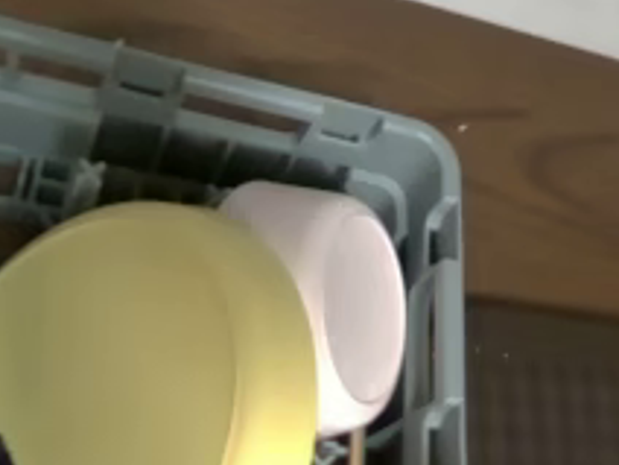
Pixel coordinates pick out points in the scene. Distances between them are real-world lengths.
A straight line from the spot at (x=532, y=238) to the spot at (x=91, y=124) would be 10.7 inches long.
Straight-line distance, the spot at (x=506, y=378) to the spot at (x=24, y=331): 10.5 inches.
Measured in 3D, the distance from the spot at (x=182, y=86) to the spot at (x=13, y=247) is 4.4 inches.
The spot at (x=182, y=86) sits 16.9 inches from the camera.
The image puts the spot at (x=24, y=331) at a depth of 14.5 inches.
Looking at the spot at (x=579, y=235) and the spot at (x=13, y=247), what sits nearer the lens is the spot at (x=13, y=247).
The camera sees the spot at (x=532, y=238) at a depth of 22.6 inches.
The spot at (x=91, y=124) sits 17.9 inches from the camera.
